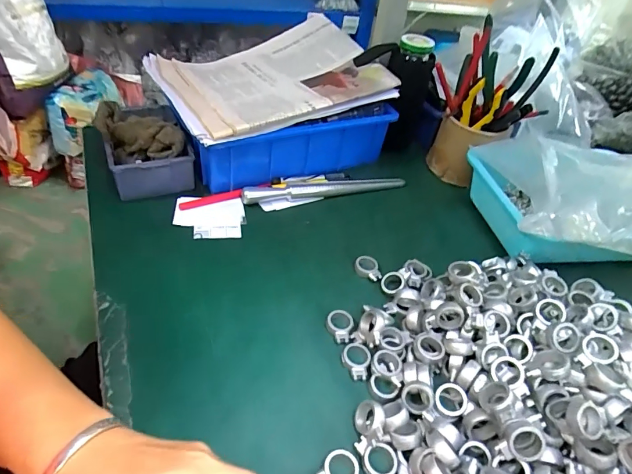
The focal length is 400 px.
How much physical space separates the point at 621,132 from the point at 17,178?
6.849ft

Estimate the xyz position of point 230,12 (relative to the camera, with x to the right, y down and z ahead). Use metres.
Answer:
(-0.491, -1.288, 2.321)

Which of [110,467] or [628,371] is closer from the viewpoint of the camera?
[110,467]

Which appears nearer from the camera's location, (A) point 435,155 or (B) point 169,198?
(B) point 169,198

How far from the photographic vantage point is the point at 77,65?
2127 mm

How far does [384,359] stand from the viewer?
1.206ft

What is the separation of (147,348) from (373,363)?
20.7 cm

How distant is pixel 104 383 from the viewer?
0.330 meters

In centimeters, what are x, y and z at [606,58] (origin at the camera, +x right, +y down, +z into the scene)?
(54.2, -33.3, 75.4)

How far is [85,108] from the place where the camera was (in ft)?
5.526

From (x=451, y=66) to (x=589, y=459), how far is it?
1.942 feet

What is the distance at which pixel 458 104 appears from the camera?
0.557 metres

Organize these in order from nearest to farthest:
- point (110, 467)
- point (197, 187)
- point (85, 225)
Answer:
point (110, 467) → point (197, 187) → point (85, 225)

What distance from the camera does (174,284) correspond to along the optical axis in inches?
16.85

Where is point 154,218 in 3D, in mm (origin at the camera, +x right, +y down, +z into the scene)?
(-196, -23, 489)

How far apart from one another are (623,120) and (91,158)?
2.829 ft

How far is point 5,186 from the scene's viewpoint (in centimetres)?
173.5

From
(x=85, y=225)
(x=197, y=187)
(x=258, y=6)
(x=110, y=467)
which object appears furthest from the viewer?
(x=258, y=6)

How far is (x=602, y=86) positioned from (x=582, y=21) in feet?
0.552

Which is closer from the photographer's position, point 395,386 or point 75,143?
point 395,386

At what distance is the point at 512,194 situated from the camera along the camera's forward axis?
58.7 cm

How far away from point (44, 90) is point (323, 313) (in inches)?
68.90

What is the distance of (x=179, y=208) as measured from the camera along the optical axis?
0.497 meters
